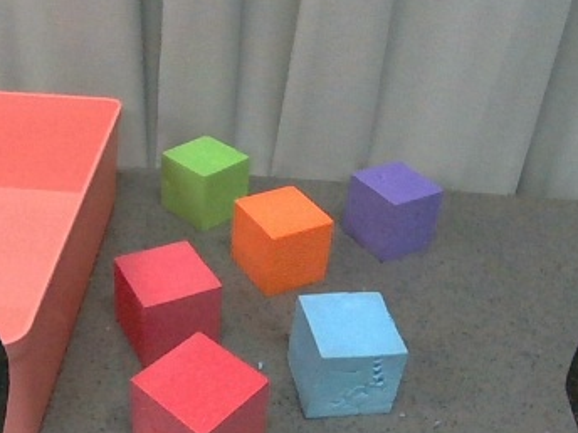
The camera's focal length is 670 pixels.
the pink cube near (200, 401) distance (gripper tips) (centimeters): 29.1
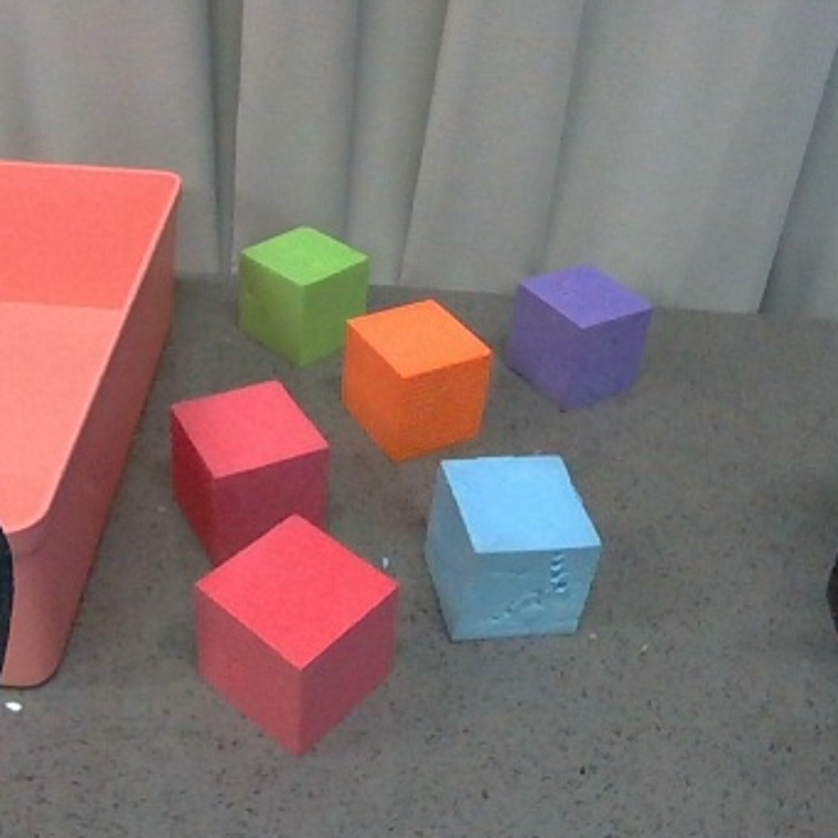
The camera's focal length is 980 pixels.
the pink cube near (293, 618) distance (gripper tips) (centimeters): 29.0
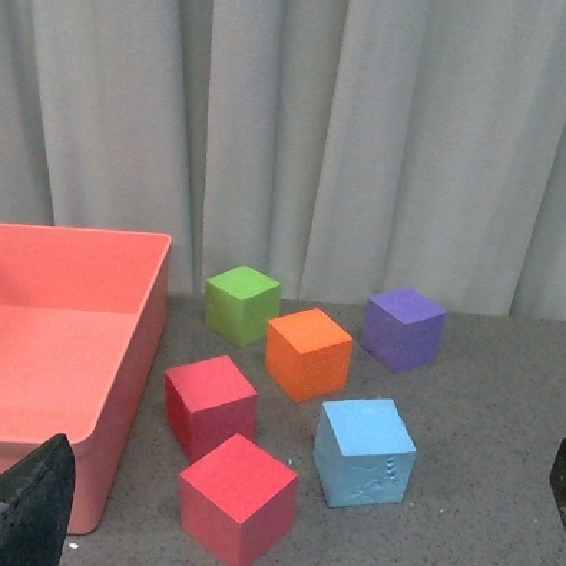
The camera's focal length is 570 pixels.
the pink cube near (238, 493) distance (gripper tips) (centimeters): 29.0
